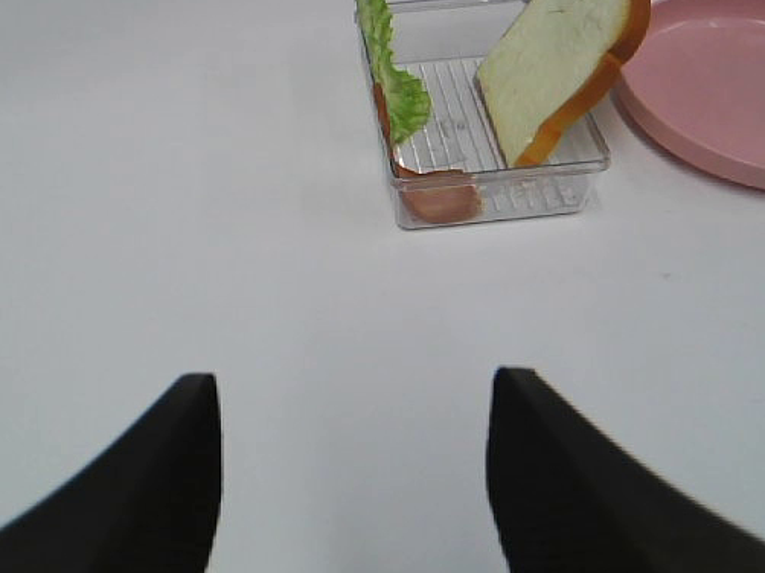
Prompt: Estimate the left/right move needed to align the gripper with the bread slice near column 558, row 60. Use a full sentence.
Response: To be in line with the bread slice near column 558, row 60, the fingertips should slide 138 millimetres right.

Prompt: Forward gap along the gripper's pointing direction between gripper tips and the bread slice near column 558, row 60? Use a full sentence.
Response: The bread slice near column 558, row 60 lies ahead of the gripper tips, along the gripper axis, by 383 millimetres.

